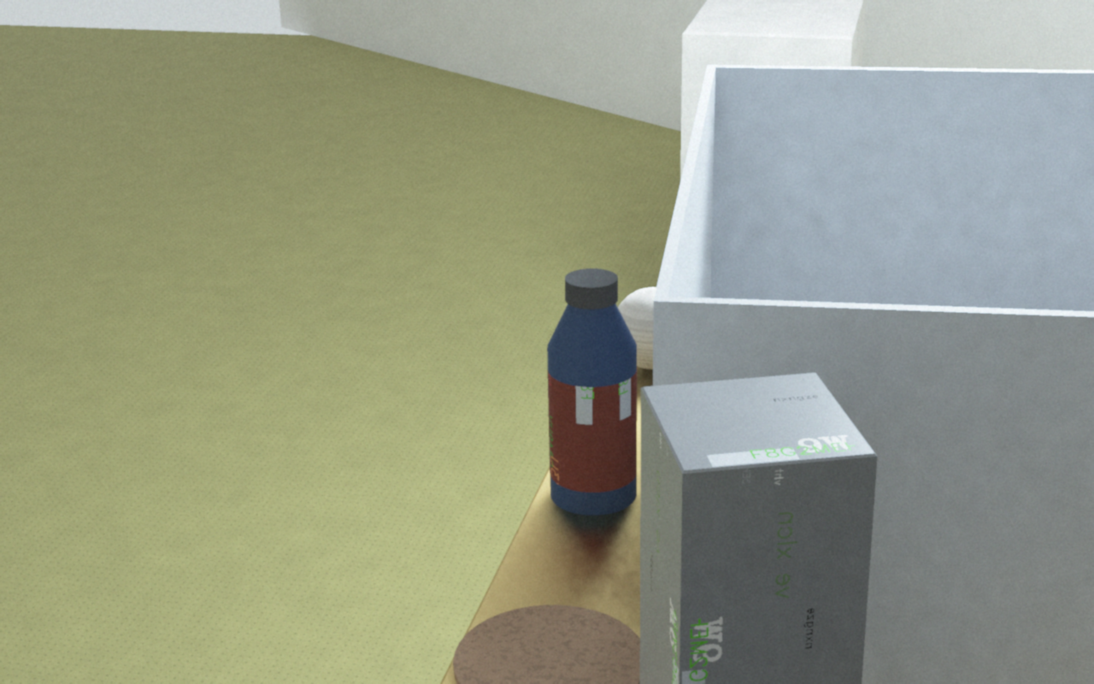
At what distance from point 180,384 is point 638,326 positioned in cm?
205.1

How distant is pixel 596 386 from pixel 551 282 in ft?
8.344

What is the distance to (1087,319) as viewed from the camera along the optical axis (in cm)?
62.6

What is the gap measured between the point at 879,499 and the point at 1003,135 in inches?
16.03

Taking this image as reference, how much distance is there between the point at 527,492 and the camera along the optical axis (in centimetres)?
258.4

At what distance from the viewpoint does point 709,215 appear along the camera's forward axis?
1009mm

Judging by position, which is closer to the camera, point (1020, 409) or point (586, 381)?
point (1020, 409)

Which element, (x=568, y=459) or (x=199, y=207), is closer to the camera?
(x=568, y=459)

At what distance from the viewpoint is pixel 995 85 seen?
38.81 inches

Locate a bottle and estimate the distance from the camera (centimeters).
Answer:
(592, 399), 90.4 centimeters

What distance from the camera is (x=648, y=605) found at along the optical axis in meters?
0.603

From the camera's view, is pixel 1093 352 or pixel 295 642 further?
pixel 295 642

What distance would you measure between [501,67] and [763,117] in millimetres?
4049

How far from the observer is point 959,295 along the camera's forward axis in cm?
104.2

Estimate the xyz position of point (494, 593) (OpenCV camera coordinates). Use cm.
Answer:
(-2.8, 13.5, 85.8)

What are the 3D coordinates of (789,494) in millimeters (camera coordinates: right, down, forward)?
(80, 51, 532)

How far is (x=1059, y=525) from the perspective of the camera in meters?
0.662

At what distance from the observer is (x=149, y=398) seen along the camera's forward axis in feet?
9.650
